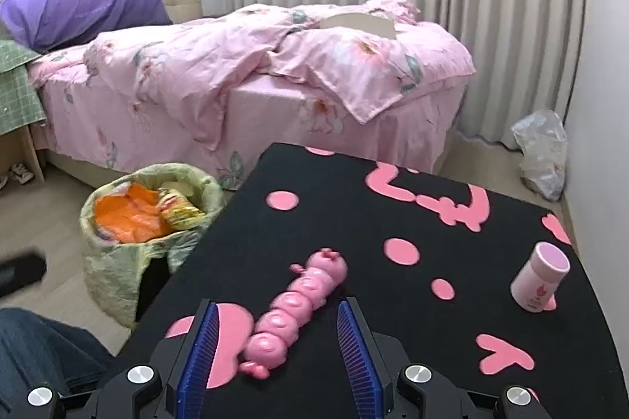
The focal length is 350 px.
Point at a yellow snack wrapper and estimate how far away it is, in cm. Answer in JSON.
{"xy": [178, 209], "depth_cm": 43.5}
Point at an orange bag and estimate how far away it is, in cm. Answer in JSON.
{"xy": [129, 209], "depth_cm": 49.4}
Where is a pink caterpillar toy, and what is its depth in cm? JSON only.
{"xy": [296, 314], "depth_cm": 28.9}
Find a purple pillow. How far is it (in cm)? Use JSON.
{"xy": [85, 7], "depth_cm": 155.9}
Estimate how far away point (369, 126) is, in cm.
59.4
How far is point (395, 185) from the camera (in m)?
0.506
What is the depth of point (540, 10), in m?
1.341
